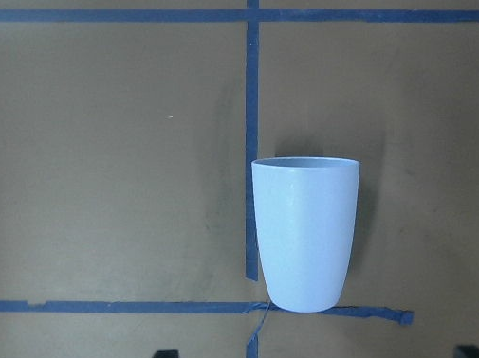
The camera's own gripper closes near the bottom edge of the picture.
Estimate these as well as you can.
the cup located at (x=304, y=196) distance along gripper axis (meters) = 0.13
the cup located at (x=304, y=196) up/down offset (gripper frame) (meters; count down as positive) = -0.05
